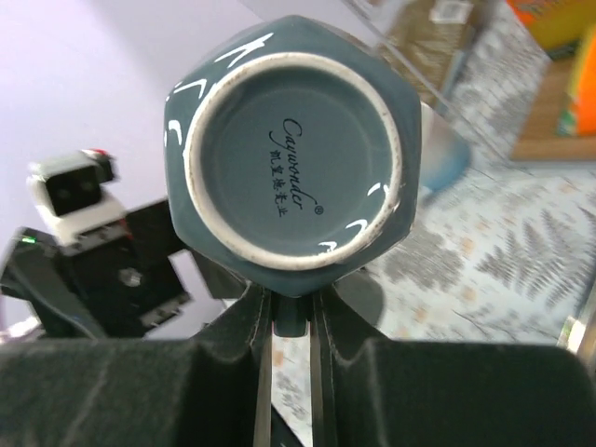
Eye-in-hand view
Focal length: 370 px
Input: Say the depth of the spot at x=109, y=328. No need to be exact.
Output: 28 centimeters
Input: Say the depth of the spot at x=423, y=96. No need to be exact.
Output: 53 centimeters
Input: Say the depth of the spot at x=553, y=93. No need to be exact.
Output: 39 centimeters
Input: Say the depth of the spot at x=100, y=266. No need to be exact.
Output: 29 centimeters
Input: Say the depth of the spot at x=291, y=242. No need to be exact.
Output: 8 centimeters
